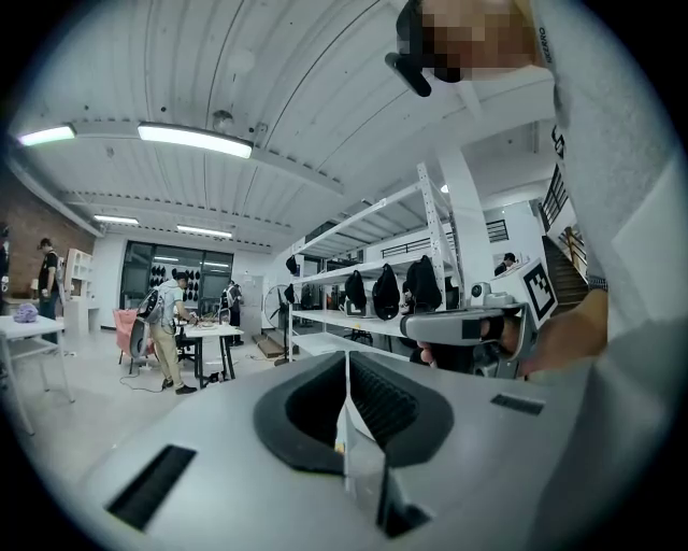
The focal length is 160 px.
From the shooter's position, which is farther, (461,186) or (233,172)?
(233,172)

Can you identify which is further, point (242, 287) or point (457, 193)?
point (242, 287)

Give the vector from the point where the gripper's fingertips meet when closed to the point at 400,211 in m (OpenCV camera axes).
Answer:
(0.423, -0.539, 1.054)

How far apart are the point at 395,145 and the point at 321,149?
33.58 inches

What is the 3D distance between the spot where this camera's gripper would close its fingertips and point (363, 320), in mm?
1184

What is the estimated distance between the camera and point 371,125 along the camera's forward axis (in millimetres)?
1300

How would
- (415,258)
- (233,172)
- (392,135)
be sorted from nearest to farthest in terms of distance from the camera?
(415,258), (392,135), (233,172)

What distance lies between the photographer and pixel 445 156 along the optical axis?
3.623 ft

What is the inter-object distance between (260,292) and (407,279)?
458.9cm

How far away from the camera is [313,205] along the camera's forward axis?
9.305ft

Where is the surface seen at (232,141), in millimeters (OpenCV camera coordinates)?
(-980, -1166, 1005)

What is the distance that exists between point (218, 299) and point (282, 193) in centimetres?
379.8

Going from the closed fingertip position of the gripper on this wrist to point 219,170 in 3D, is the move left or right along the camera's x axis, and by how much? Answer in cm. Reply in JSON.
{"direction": "left", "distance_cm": 175.2}

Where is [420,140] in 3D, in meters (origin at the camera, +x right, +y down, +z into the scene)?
(0.834, -1.465, 1.369)

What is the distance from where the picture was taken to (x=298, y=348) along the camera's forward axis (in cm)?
319.2

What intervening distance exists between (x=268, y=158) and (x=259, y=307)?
12.902 feet

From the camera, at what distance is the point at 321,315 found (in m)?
1.594

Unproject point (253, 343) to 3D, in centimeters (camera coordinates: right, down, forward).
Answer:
(-225.6, 172.1, 350.4)

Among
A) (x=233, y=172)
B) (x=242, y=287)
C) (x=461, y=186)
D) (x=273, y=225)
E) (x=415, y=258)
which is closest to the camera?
(x=415, y=258)

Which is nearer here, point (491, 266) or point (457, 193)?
point (491, 266)

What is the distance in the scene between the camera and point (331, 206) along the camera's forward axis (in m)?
2.626

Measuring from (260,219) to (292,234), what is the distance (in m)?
0.841

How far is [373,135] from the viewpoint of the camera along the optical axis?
141.4cm

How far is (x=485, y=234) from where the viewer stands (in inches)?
34.26

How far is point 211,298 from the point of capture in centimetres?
394.4

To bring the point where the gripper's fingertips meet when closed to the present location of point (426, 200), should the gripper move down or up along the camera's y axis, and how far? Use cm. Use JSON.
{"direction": "up", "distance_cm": 46.0}

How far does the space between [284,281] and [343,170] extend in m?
4.106
